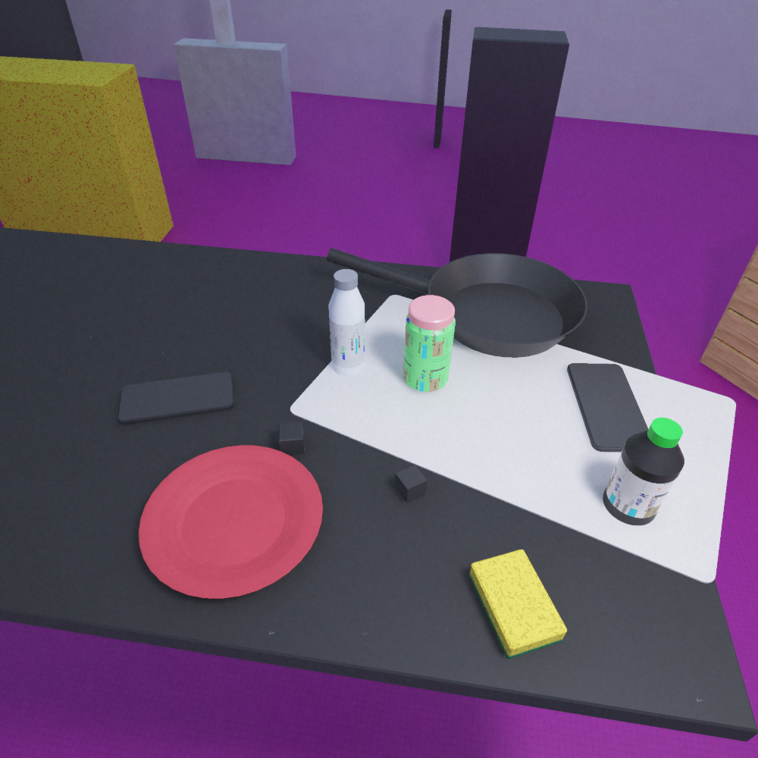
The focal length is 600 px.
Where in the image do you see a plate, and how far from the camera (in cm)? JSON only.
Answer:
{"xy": [230, 521], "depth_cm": 65.9}

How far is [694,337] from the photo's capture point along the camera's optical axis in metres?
2.198

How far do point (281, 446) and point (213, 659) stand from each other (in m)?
0.852

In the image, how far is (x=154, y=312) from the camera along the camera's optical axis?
0.946 metres

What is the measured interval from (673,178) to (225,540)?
3341 mm

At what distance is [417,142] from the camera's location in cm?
353.3

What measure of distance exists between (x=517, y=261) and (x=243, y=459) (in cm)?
56.4

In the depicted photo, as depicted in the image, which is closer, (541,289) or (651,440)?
(651,440)

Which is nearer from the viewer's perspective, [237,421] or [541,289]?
[237,421]

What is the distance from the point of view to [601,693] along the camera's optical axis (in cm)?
53.6

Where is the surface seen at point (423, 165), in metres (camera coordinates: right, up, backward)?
(0.244, 1.173, -3.288)

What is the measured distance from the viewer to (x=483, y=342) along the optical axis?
84.4 cm

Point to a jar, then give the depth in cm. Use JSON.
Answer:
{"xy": [428, 342], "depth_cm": 75.2}

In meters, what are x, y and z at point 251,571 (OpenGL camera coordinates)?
(-0.130, -0.196, -0.608)

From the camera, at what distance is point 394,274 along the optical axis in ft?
3.070

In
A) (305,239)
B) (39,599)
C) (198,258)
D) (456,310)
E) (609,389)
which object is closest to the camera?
(39,599)

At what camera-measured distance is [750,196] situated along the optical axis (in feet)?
10.028

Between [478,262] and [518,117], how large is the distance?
1093 mm

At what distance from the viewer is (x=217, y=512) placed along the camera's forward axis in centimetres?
66.7
